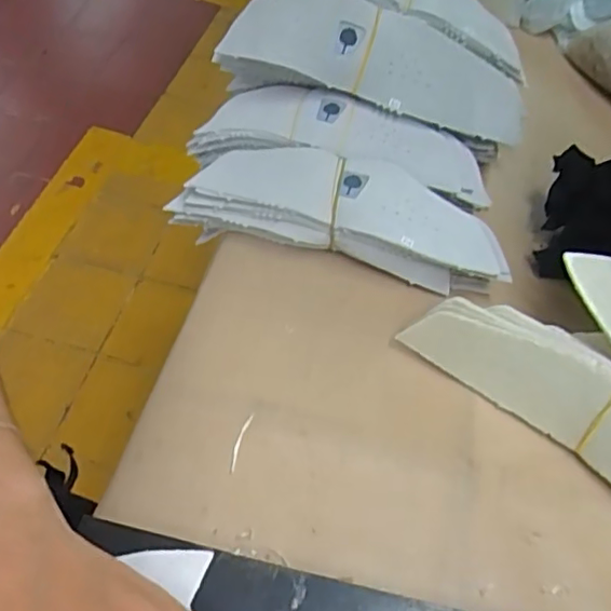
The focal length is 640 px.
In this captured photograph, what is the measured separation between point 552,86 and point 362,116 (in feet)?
0.761

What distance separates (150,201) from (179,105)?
29.9 centimetres

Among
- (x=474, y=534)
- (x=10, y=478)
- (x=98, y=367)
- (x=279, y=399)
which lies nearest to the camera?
(x=10, y=478)

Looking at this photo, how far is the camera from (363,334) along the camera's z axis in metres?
0.393

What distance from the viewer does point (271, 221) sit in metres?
0.407

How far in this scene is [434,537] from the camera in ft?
1.062

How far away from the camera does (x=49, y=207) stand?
1.468m

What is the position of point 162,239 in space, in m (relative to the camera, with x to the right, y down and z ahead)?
(-0.326, -0.152, 1.458)

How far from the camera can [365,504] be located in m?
0.331

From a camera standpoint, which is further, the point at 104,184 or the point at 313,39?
the point at 104,184

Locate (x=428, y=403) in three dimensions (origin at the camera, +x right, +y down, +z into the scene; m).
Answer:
(0.069, 0.055, 0.364)

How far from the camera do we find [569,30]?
1.932 ft

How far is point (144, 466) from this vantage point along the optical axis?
1.088 ft

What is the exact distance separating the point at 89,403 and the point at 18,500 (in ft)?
3.375

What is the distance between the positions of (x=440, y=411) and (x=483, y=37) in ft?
0.892

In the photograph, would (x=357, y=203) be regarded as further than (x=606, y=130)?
No

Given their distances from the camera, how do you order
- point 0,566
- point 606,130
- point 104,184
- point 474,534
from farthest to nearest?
point 104,184 > point 606,130 > point 474,534 > point 0,566

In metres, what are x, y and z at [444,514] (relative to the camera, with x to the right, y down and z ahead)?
(0.070, 0.106, 0.330)

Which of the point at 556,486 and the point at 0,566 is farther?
the point at 556,486

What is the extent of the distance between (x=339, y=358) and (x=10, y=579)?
0.684 ft

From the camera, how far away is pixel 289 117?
0.438 m

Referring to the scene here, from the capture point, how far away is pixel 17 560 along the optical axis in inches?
9.17

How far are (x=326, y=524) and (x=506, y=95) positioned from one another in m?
0.312
